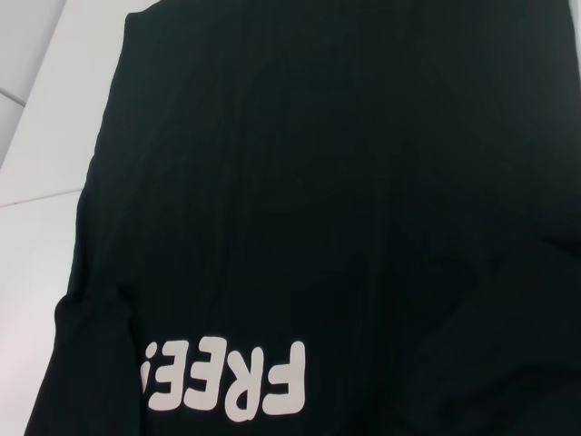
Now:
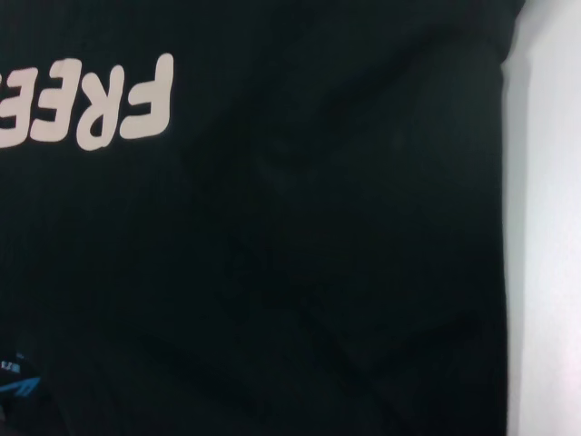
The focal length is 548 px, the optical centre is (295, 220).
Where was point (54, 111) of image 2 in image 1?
[204, 382]
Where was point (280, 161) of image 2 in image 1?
out of view
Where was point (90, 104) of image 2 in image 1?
[235, 378]
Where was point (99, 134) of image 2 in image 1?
[244, 408]
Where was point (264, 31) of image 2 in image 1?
[380, 332]
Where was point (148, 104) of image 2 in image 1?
[286, 385]
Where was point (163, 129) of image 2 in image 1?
[300, 409]
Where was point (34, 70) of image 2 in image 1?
[186, 342]
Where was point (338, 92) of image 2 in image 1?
[451, 395]
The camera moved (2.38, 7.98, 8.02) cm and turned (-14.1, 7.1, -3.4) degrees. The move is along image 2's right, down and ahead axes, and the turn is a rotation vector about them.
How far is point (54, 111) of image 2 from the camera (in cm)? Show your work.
In image 1: (204, 382)
Lens distortion: small
Corrected for the turn = (204, 382) rotated by (14.1, -7.1, 3.4) degrees = (132, 238)
Shift in y = 238 - 111 = 127 px
Pixels from centre = 238 - 220 = 18 px
Depth = (focal length * move down - pixels from centre * move ahead) / shift = (548 * 7.98 - 18 * 8.02) / 127 = (4373.04 - 144.36) / 127 = 4228.68 / 127 = 33.3 cm
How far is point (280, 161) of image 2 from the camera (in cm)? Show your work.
In image 1: out of view, so can't triangulate
Depth ≈ 25.7 cm
